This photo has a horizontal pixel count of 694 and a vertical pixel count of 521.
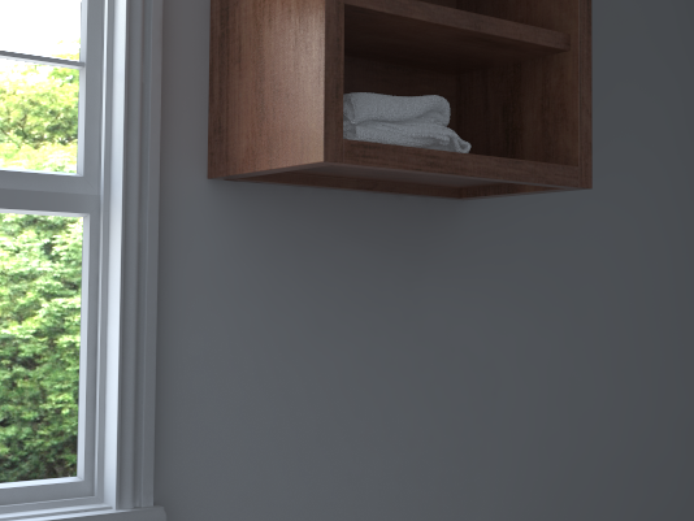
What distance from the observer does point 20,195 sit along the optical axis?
1.93 meters

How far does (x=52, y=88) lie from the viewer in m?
14.5

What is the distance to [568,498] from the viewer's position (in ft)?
8.82

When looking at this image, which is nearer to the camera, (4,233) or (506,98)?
(506,98)

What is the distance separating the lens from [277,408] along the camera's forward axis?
2193mm

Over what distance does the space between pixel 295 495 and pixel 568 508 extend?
2.57 ft

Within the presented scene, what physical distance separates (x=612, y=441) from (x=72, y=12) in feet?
43.5

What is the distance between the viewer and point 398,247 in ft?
7.84

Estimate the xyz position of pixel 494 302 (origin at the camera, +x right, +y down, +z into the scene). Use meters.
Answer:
(0.33, 0.09, 2.56)

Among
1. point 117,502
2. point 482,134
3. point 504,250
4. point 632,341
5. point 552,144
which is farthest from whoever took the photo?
point 632,341

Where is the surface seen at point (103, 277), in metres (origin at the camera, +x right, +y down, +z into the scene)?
(-0.42, 0.03, 2.00)

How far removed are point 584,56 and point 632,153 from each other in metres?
0.70

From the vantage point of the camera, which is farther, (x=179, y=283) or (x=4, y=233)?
(x=4, y=233)

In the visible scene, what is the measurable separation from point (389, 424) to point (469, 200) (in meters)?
0.52

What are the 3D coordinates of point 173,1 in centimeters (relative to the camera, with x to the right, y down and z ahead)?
(-31, -47, 207)

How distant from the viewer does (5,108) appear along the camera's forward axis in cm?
1430

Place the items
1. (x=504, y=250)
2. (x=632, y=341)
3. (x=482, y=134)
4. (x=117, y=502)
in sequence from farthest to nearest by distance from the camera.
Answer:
1. (x=632, y=341)
2. (x=504, y=250)
3. (x=482, y=134)
4. (x=117, y=502)

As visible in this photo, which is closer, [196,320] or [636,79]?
[196,320]

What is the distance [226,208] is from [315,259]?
0.73 ft

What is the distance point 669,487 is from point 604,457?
0.87 ft

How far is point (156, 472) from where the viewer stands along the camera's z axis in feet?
6.67

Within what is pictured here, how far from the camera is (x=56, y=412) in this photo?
538 inches

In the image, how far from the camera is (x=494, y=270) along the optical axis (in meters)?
2.56
